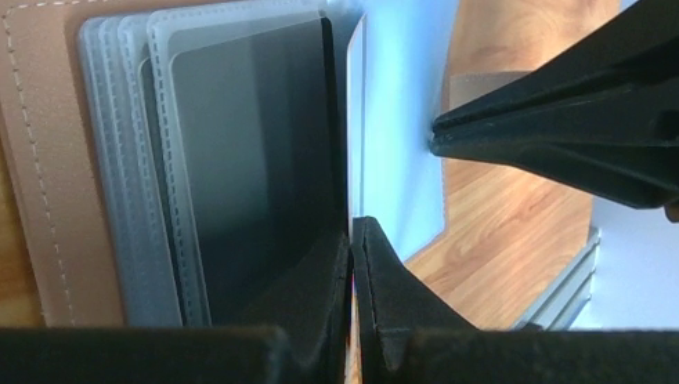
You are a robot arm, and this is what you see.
Compute the depth of pixel (x=210, y=37) in camera coordinates.
Options: 26 mm | 125 mm | 57 mm
125 mm

Which is nearer in depth, pixel (x=415, y=42) or pixel (x=150, y=288)?
Options: pixel (x=415, y=42) | pixel (x=150, y=288)
pixel (x=150, y=288)

which is nearer, pixel (x=559, y=87) or pixel (x=278, y=149)
Options: pixel (x=559, y=87) | pixel (x=278, y=149)
pixel (x=278, y=149)

How far is it from pixel (x=671, y=58) over to pixel (x=150, y=288)?
Options: 142 mm | 75 mm | 40 mm
142 mm

So how far is pixel (x=559, y=87) from pixel (x=278, y=149)?
Options: 19 mm | 86 mm | 52 mm | 31 mm
86 mm

